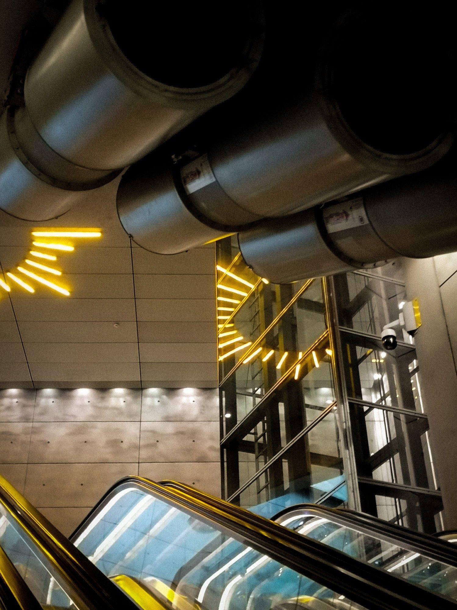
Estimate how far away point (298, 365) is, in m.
6.742
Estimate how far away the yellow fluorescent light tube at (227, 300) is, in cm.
901.6
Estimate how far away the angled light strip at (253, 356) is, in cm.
817.2
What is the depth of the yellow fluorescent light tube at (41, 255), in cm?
759.0
